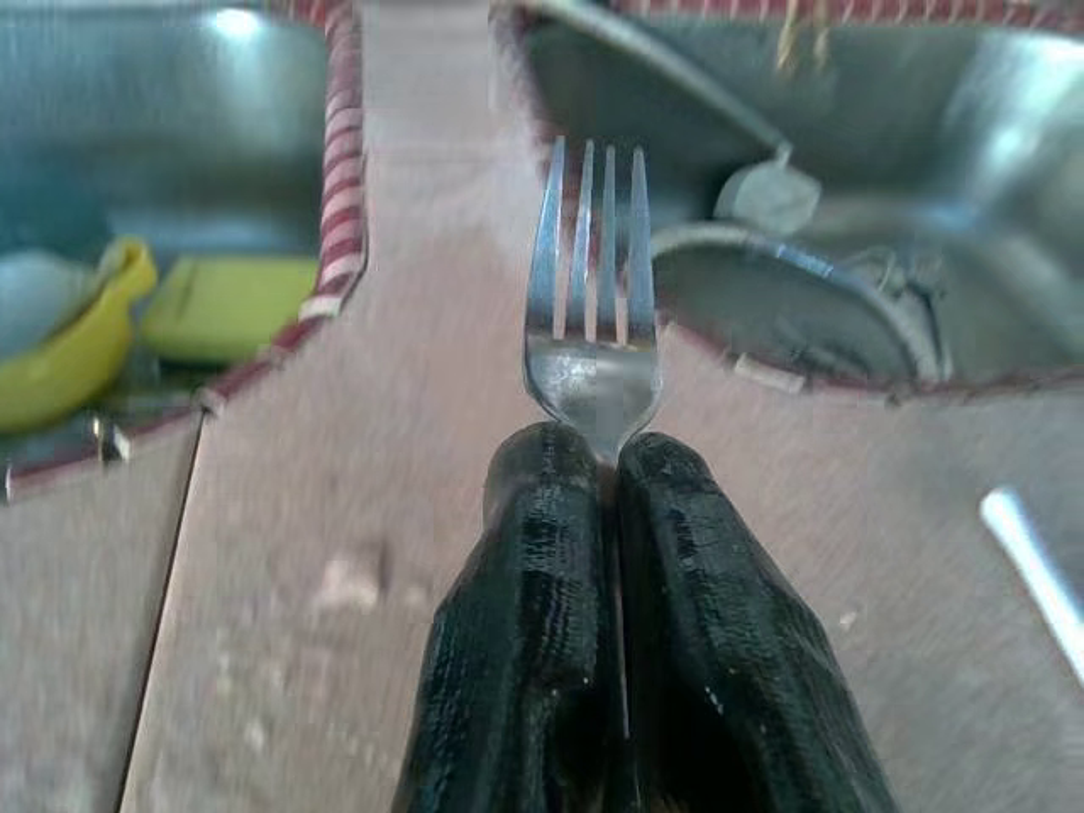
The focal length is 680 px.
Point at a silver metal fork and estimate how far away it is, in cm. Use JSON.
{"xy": [593, 376], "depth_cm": 12.0}
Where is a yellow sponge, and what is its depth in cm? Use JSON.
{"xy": [215, 309], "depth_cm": 38.1}
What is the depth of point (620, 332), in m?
0.127
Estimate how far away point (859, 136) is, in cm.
48.9
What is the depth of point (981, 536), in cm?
14.7
